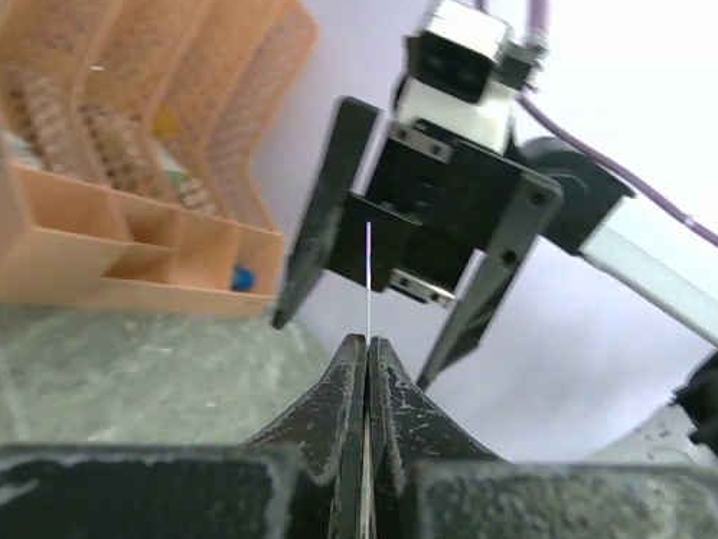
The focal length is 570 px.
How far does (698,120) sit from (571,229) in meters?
0.362

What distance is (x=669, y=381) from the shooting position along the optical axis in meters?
0.703

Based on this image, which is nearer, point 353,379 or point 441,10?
point 353,379

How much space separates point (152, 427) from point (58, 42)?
445mm

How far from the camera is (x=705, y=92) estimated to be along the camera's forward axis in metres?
0.615

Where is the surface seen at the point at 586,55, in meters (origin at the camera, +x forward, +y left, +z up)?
(0.644, -0.261, 0.246)

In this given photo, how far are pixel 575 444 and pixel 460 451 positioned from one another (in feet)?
2.560

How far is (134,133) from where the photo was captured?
622mm

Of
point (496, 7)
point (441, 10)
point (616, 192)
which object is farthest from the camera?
point (496, 7)

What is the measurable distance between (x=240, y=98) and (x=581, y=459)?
676 millimetres

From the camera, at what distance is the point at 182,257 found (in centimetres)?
59.1

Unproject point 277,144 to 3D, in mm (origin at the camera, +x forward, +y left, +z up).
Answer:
(797, 113, 174)

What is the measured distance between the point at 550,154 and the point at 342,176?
15.4cm

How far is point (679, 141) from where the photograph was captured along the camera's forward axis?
2.080ft

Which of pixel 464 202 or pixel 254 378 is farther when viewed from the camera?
pixel 254 378

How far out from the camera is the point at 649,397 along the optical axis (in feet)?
2.352

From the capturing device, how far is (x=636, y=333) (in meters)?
0.703

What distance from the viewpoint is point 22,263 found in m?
0.423

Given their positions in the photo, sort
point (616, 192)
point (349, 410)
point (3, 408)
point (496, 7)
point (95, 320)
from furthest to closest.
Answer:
point (496, 7) → point (95, 320) → point (3, 408) → point (616, 192) → point (349, 410)

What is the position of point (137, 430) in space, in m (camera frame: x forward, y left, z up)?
(0.467, 0.183, -0.133)

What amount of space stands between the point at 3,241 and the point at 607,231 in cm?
43.0

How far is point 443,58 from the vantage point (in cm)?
27.6

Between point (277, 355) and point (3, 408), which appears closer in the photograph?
point (3, 408)
